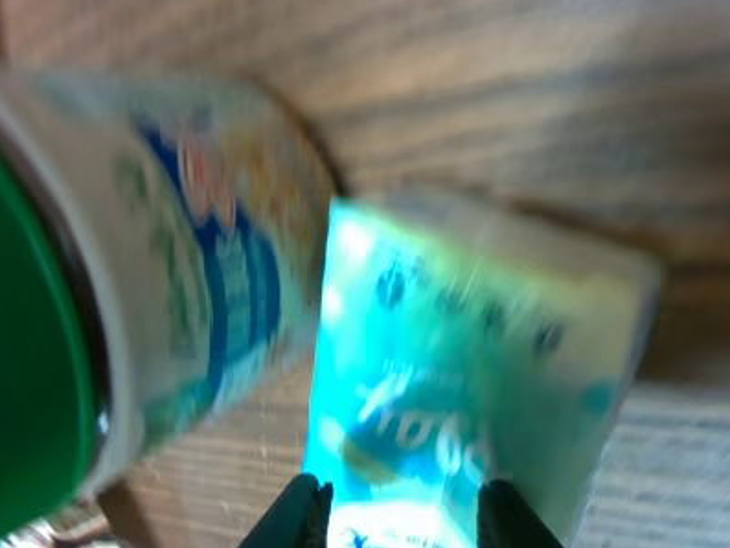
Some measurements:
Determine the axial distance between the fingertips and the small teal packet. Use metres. 0.008
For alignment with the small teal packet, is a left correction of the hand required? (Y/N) N
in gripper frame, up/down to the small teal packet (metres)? 0.031 up
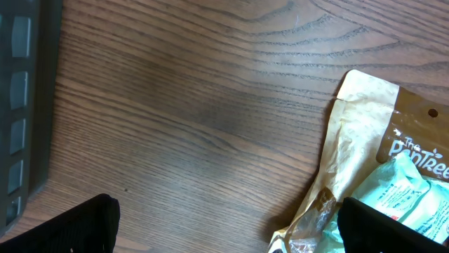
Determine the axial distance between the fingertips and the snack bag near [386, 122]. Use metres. 0.101
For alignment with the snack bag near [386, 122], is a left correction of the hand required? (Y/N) N
